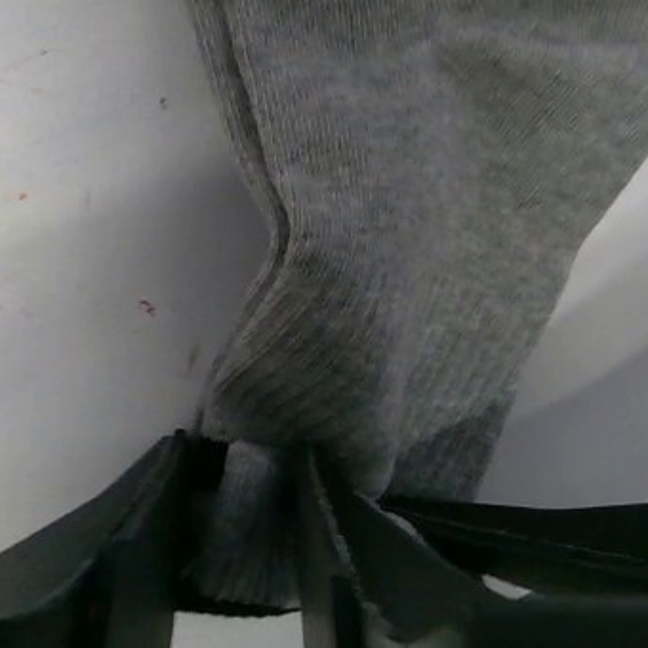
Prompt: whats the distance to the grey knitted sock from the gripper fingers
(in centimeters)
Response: 8.1cm

